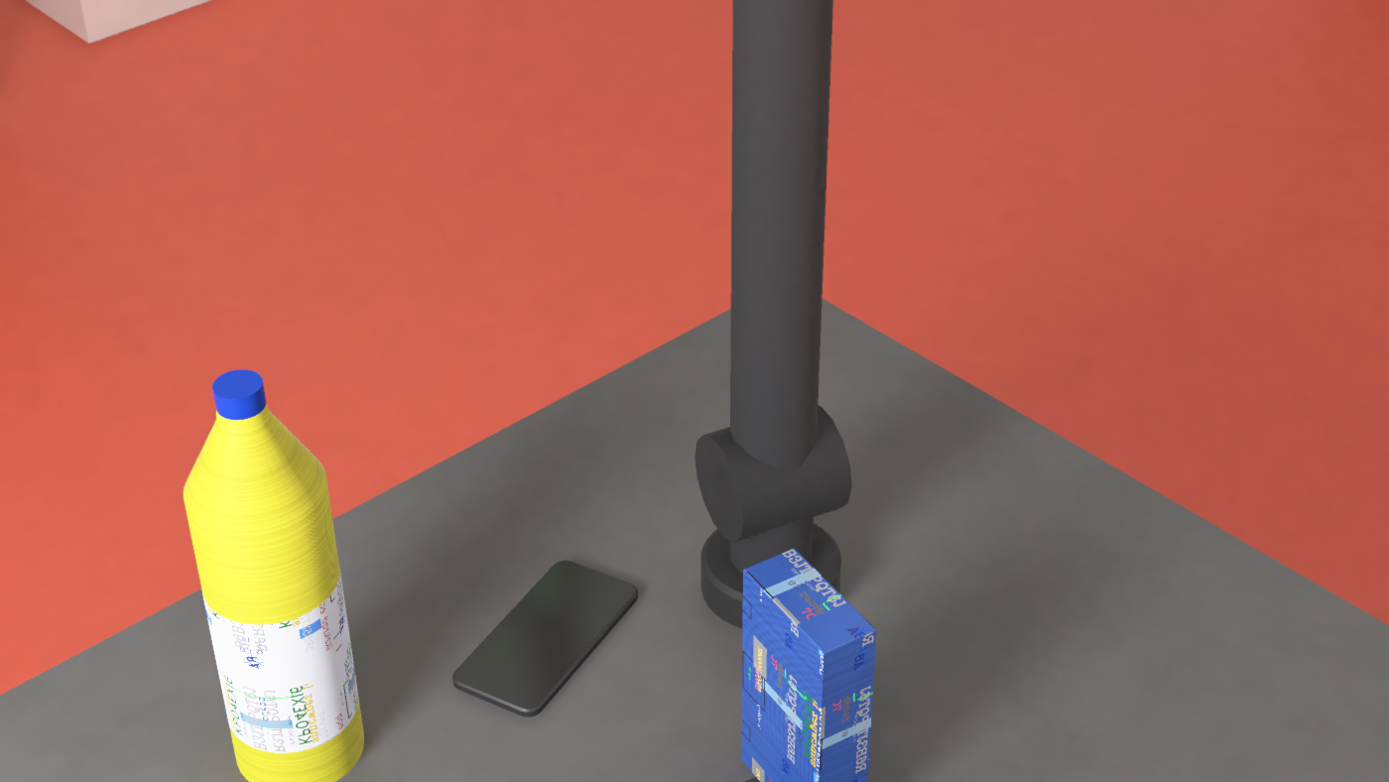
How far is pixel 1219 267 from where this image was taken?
3.012 meters

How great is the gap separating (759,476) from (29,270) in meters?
1.893

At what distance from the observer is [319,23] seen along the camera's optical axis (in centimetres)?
366.0

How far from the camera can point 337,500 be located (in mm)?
2604

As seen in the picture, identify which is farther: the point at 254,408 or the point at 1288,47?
the point at 1288,47

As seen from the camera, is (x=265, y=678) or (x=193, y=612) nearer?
(x=265, y=678)

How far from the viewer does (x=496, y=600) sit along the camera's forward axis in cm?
155.5

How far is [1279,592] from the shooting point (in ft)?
5.101

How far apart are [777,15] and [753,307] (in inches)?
8.48

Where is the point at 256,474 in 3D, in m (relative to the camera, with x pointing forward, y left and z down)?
(1.260, 0.265, 0.051)

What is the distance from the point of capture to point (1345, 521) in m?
2.556

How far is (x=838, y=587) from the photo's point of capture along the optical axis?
1542 mm

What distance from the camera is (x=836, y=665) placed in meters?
1.268

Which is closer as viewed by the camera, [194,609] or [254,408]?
[254,408]

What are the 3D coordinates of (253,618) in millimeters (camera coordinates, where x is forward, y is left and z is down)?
(1307, 277, 143)

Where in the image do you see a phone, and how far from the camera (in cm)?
[545,638], 151.0 cm

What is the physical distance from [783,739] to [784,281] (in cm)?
29.8

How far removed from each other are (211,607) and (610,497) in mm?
411

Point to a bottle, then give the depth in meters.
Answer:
(273, 592), 1.296 meters
